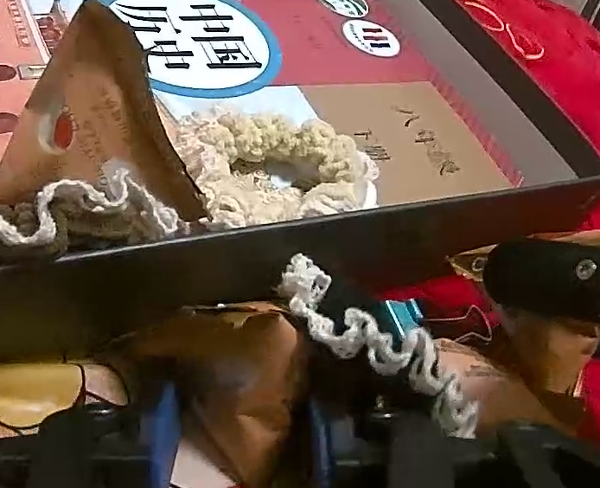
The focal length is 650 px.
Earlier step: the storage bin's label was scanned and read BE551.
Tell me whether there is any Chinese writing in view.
Yes, there are Chinese characters in view.
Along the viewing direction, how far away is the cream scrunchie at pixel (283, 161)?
roughly 214 millimetres
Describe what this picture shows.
A dark-edged box or tray holds books, a cream crocheted scrunchie and a brown packet, with more packets, a dark scrunchie with pale trim and a blue binder clip outside it on a red surface, above the gripper's jaws.
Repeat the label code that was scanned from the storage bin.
The storage bin's label code was BE551.
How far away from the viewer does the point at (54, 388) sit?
roughly 149 millimetres
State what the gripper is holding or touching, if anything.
The gripper doesn't appear to be clearly holding anything, though a brown packet lies behind the gap between its jaws.
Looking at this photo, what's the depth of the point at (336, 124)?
roughly 250 millimetres
